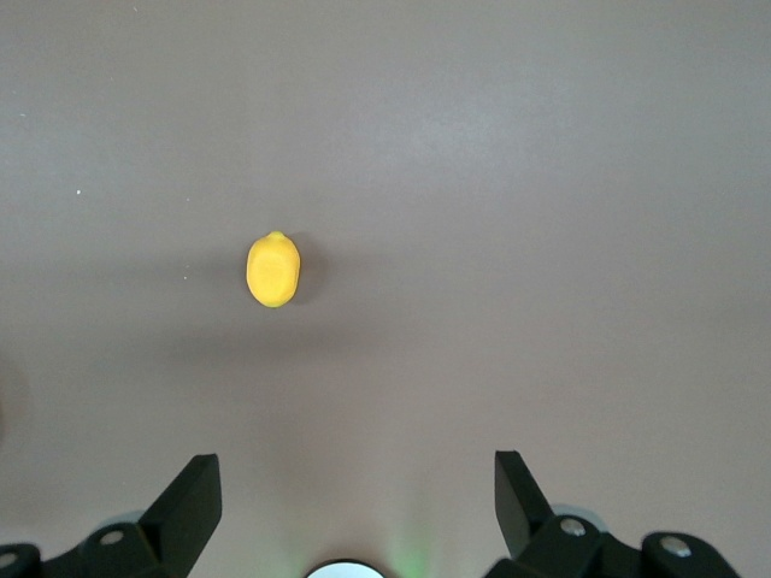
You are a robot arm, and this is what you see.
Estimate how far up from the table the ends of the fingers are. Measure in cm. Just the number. 43
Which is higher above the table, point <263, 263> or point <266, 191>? point <263, 263>
